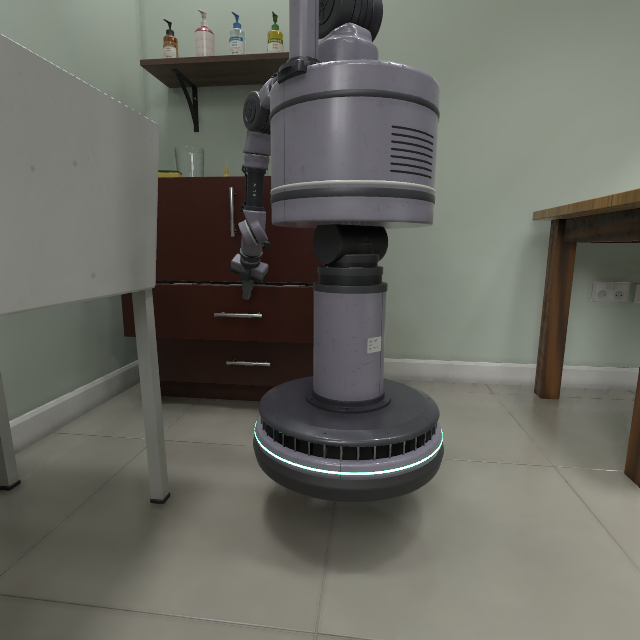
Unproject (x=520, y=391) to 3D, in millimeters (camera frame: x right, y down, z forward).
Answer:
(870, 310, 1798)

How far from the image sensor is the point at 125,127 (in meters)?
0.748

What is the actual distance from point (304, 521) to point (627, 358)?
1.660m

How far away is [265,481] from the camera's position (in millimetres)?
1095

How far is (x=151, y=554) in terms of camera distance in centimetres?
83.3

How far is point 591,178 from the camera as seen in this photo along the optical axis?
5.608ft

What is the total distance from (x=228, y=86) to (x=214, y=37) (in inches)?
7.57

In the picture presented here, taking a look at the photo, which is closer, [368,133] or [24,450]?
[368,133]

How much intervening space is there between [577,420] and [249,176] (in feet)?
4.616

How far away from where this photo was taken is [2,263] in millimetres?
523

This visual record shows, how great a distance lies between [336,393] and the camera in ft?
2.890

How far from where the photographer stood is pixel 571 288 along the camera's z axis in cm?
162.3

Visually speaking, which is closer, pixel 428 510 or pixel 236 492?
pixel 428 510

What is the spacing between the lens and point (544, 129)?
1700 millimetres

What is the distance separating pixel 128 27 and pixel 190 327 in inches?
52.37

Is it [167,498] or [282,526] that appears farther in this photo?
[167,498]

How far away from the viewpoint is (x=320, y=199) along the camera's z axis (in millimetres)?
732

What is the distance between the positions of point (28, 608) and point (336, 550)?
1.806 ft

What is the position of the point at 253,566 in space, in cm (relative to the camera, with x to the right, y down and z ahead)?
(-12.9, 47.9, 80.4)

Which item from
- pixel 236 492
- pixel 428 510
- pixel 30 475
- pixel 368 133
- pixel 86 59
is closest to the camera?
pixel 368 133

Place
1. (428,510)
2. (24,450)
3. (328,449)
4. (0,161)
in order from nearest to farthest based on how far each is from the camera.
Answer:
(0,161)
(328,449)
(428,510)
(24,450)

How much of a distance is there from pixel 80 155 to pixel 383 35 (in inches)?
61.05

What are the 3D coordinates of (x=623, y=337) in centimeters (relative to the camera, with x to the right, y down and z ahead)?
(131.9, 7.6, 180.0)
